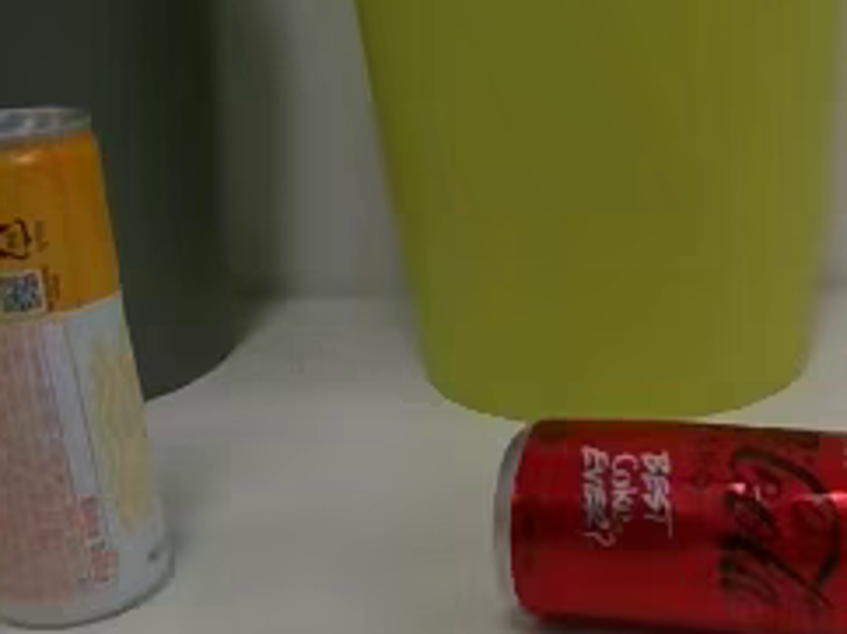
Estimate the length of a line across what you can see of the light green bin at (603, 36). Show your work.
Physical size ≈ 17.0 cm
Edges: (369, 72), (841, 61)
Size in pixels = √((841 − 369)² + (72 − 61)²) = 472 px
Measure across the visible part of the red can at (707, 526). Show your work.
Physical size ≈ 5.2 cm
Edges: (699, 632), (715, 426)
Size in pixels = √((715 − 699)² + (632 − 426)²) = 207 px
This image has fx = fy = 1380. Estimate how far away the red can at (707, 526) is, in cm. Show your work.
Depth = focal length × physical size / size in pixels = 1380 × 5.2 / 207 = 34.7 cm
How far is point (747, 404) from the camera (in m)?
0.514
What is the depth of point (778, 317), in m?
0.514
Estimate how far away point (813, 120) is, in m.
0.495
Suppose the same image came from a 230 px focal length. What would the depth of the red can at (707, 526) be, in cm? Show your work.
Depth = focal length × physical size / size in pixels = 230 × 5.2 / 207 = 5.8 cm
